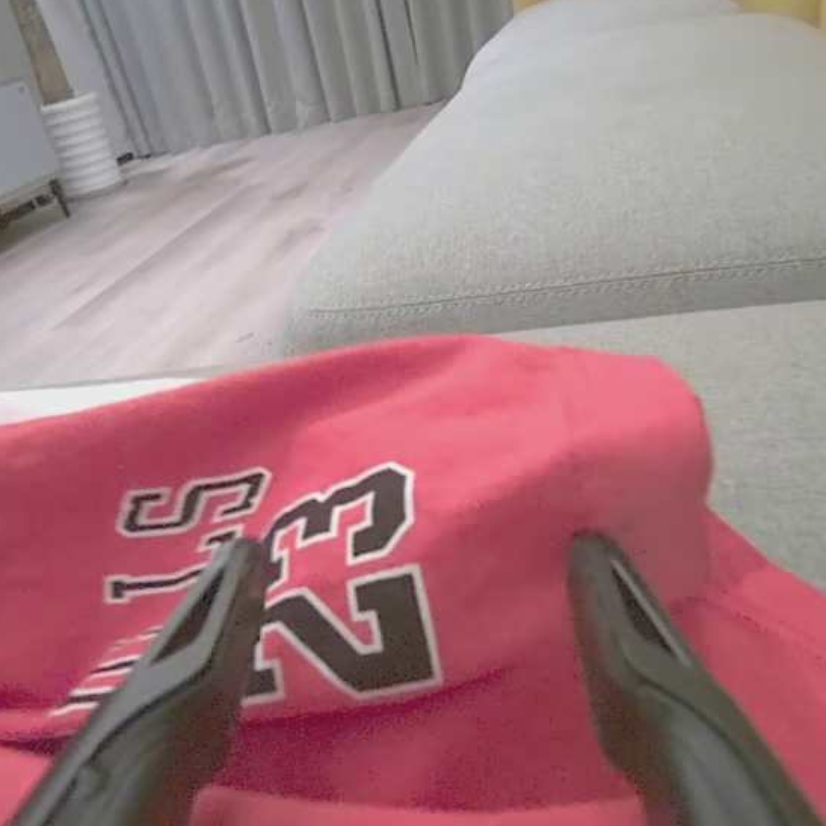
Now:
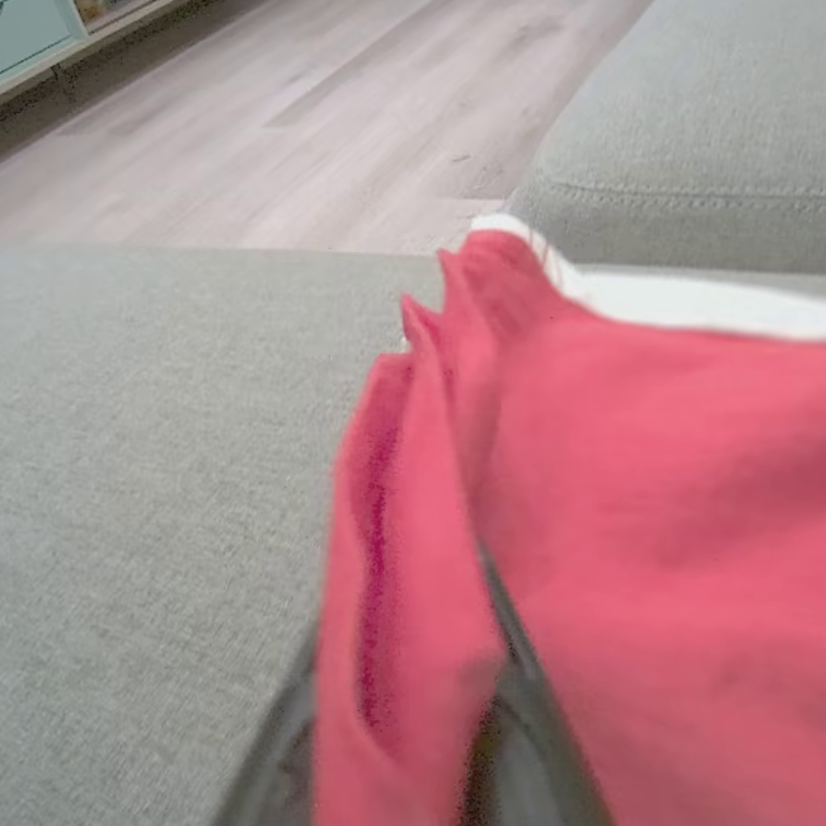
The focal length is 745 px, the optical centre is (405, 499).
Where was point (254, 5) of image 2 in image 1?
[36, 231]
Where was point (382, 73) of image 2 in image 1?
[166, 275]
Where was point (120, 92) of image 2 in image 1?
out of view
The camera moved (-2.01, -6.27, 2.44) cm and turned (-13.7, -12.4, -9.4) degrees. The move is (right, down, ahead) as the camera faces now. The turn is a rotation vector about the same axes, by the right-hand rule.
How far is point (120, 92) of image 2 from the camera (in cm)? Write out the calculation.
In image 1: out of view, so can't triangulate
Depth by eye: about 213.2 cm
